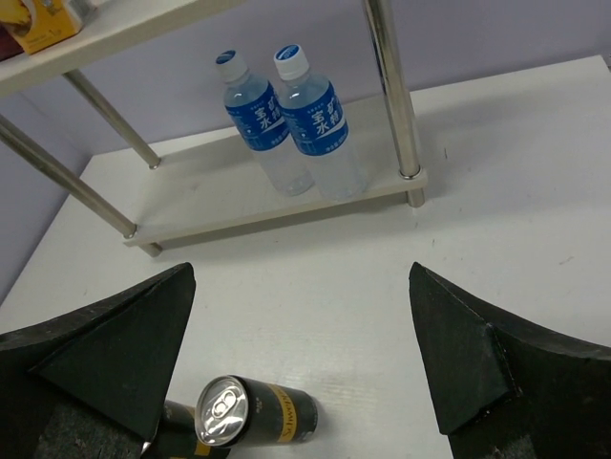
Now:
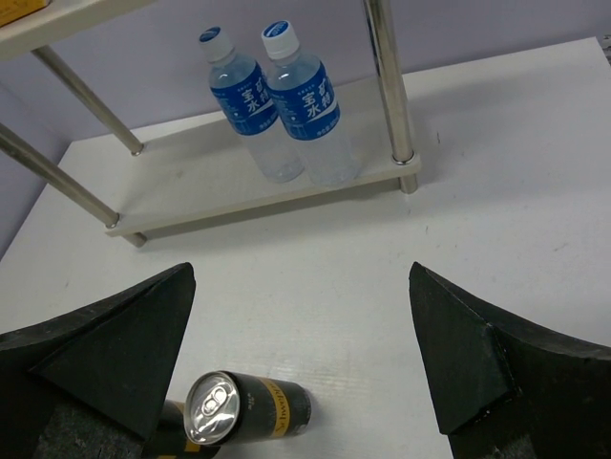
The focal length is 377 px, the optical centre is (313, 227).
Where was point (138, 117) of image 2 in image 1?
[157, 132]
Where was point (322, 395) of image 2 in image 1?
[329, 403]
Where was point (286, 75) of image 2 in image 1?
[297, 94]
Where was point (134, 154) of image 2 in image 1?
[151, 167]
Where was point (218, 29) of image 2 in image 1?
[233, 52]
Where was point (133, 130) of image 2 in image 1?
[151, 145]
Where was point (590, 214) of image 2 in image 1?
[595, 229]
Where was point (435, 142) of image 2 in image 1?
[443, 157]
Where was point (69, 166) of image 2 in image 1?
[90, 179]
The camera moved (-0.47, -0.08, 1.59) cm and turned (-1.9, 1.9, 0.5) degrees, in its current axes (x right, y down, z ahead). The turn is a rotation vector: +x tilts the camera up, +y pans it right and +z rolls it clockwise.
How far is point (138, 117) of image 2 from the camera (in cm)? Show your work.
Same point in image 1: (157, 132)
Lens distortion: small
With the camera's turn undone = (157, 132) rotated by (1.9, -1.9, -0.5) degrees = (140, 119)
Disparity in x = 140 - 138 = 2 px, too small to triangulate
Depth by eye ≈ 83.5 cm
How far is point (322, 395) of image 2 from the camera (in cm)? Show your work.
Same point in image 1: (329, 403)
Lens distortion: small
With the camera's turn undone = (329, 403) rotated by (1.9, -1.9, -0.5) degrees = (318, 388)
Disparity in y = 388 - 395 = -7 px, too small to triangulate
Depth by eye ≈ 42.2 cm
